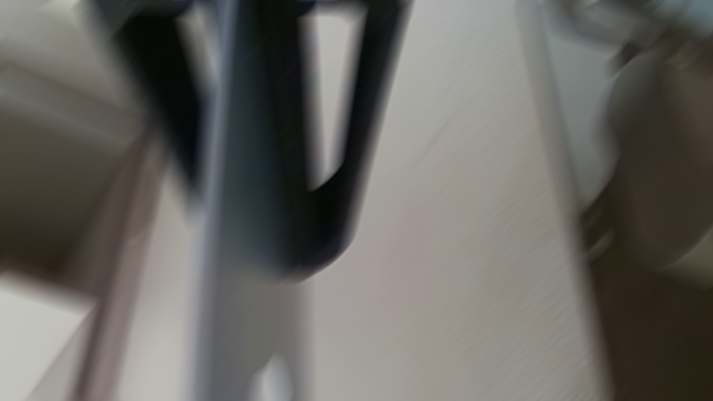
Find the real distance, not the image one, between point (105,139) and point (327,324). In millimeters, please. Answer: It comes to 1021 mm.
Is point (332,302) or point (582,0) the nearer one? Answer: Point (582,0), it seems.
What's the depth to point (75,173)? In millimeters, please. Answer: Its depth is about 1305 mm.
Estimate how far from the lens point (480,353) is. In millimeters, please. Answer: 210 mm or so.
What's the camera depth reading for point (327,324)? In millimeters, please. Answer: Roughly 316 mm.
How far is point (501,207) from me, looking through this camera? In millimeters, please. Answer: 228 mm.
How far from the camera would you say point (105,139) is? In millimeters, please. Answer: Roughly 1249 mm.
